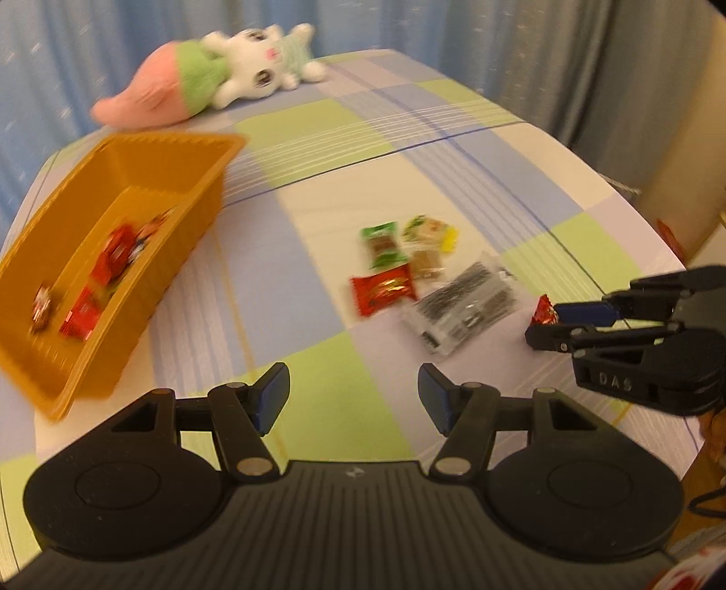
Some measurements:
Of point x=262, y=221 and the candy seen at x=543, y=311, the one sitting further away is point x=262, y=221.
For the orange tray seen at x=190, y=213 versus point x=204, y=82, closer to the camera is the orange tray seen at x=190, y=213.
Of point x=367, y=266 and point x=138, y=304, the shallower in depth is point x=138, y=304.
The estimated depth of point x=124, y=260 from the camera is 25.1 centimetres.
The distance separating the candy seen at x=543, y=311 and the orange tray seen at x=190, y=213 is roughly 26.9 centimetres.
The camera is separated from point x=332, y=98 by 44.4 centimetres.
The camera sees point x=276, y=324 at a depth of 23.7 centimetres.
